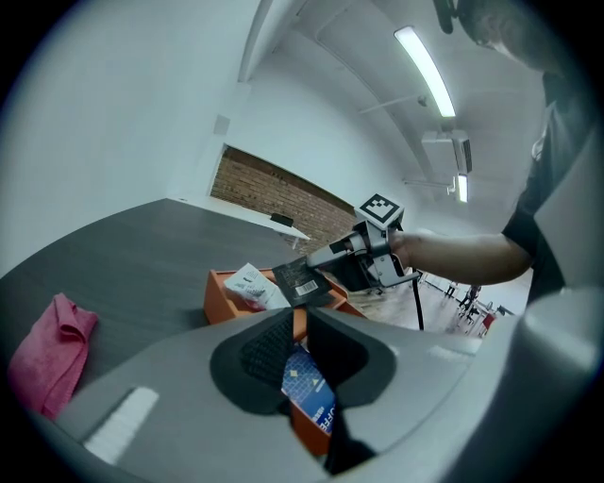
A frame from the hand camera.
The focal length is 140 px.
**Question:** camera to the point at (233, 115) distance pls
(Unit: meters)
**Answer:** From the viewpoint of this photo, the point at (233, 115) is 1.170 meters away.

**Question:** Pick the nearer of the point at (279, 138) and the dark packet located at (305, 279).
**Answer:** The point at (279, 138) and the dark packet located at (305, 279) differ in depth, and the closer of them is the dark packet located at (305, 279).

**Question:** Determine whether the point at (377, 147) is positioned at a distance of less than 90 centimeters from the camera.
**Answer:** nope

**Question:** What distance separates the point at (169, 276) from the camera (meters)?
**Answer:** In camera coordinates, the point at (169, 276) has a depth of 0.214 meters.

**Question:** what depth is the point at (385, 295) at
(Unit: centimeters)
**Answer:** The point at (385, 295) is at a depth of 251.5 centimeters.

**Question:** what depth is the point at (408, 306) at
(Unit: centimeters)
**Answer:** The range from the camera to the point at (408, 306) is 232.1 centimeters.

